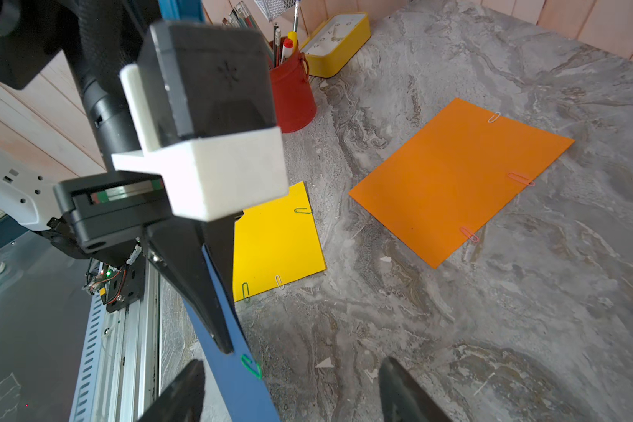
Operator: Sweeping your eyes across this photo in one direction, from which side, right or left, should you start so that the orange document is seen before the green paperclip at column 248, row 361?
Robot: Right.
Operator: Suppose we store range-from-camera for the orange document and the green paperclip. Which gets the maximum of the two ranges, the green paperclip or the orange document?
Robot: The orange document.
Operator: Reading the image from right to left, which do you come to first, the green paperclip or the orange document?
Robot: The orange document.
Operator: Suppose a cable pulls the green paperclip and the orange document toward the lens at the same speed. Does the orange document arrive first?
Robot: No.
